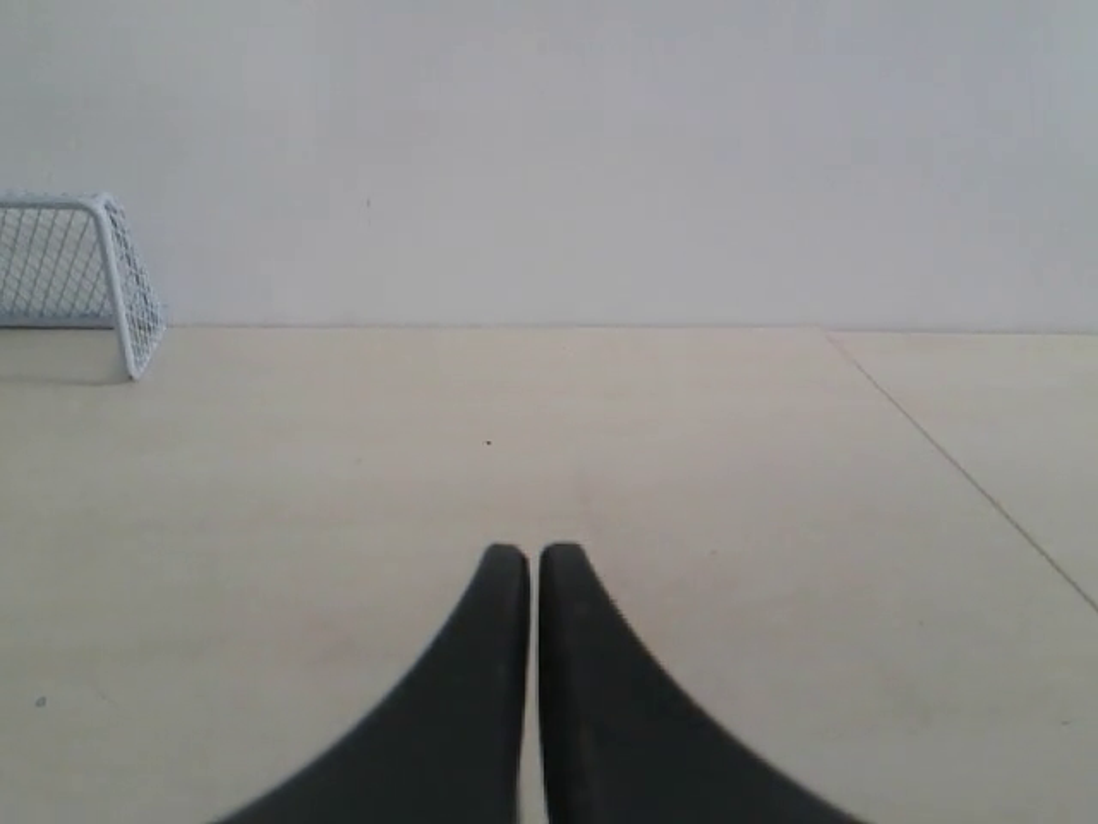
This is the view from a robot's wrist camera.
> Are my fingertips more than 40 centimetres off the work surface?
no
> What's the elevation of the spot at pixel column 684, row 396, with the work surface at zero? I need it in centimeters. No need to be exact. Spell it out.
zero centimetres
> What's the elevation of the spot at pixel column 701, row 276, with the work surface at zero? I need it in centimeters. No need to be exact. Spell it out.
five centimetres
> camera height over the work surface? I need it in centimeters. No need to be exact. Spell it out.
thirty centimetres
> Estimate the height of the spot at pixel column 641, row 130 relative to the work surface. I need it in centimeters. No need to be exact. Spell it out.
sixteen centimetres
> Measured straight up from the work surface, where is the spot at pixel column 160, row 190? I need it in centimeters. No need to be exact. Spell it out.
eleven centimetres
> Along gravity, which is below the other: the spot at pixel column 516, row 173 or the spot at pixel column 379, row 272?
the spot at pixel column 379, row 272
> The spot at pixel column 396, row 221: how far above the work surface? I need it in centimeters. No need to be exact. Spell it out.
nine centimetres
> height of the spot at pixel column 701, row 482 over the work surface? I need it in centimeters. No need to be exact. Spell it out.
zero centimetres
